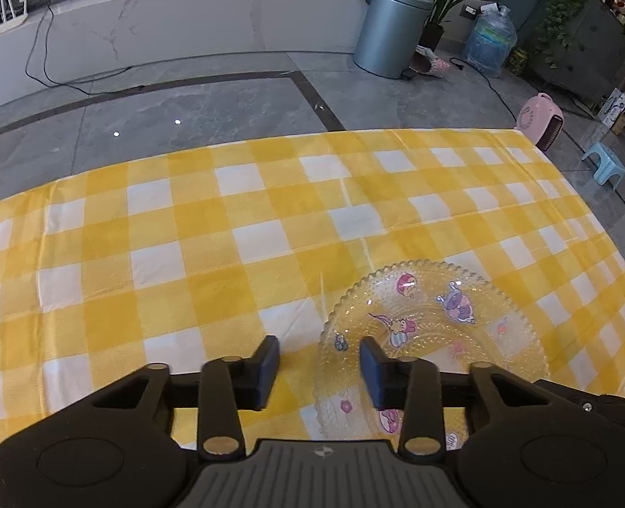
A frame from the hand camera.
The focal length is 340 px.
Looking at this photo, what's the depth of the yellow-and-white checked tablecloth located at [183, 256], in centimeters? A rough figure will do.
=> 19 centimeters
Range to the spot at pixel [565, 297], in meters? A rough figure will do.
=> 0.23 meters
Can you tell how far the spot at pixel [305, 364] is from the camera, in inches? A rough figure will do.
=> 7 inches
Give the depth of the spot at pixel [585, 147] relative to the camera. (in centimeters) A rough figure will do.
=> 154 centimeters
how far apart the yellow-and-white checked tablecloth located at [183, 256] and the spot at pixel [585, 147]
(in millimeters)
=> 2307 millimeters
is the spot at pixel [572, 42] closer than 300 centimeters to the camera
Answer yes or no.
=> Yes
